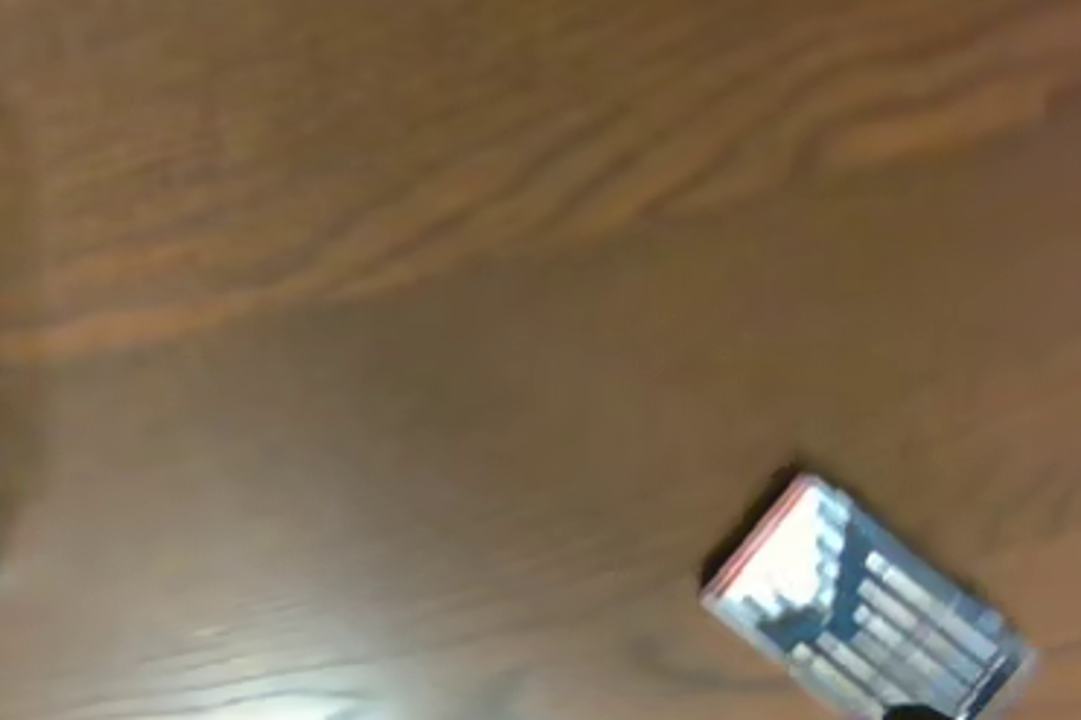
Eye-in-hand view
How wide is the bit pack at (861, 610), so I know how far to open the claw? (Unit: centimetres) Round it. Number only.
8
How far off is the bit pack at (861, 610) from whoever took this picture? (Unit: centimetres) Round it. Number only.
42
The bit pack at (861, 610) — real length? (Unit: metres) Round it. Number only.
0.14
